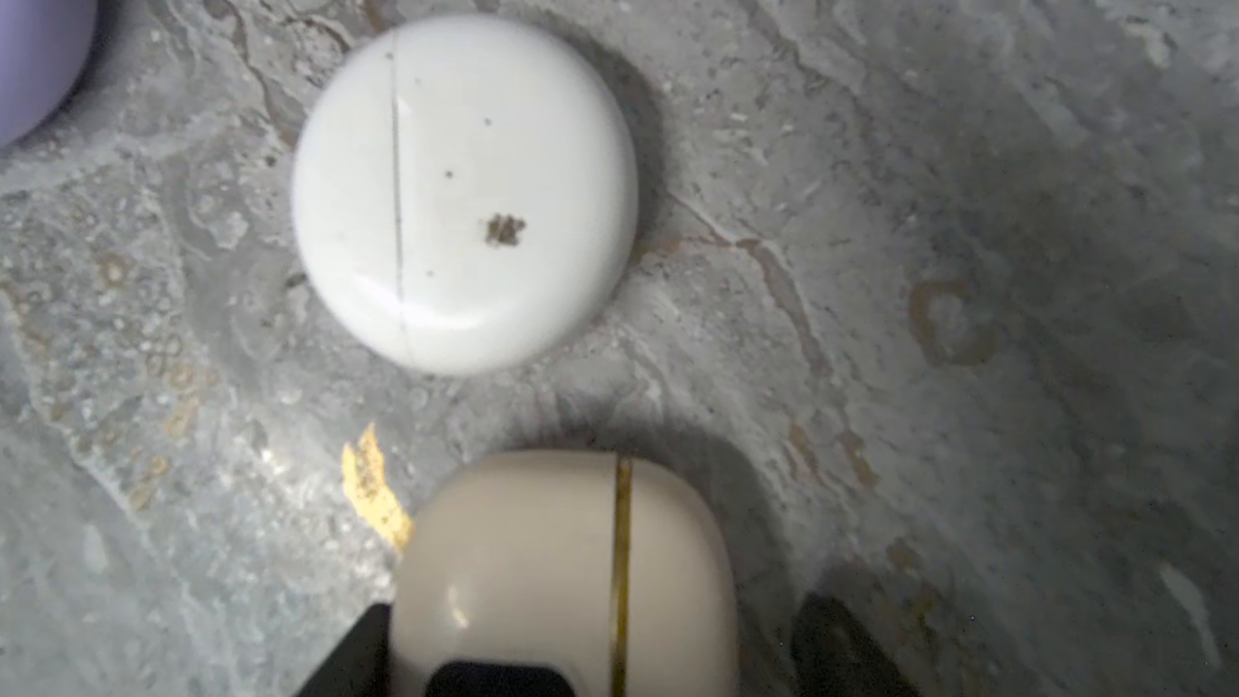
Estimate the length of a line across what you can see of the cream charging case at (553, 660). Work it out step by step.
True size ≈ 4.2 cm
Edge pixels: (389, 660), (737, 660)
Size in the image = 737 - 389 = 348 px
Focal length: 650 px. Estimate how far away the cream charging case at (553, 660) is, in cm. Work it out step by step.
Depth = focal length × true size / size in the image = 650 × 4.2 / 348 = 7.8 cm
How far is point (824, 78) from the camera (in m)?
0.107
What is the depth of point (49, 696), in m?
0.103
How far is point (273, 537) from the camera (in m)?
0.103
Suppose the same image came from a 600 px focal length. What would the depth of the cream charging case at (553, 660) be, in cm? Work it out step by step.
Depth = focal length × true size / size in the image = 600 × 4.2 / 348 = 7.2 cm
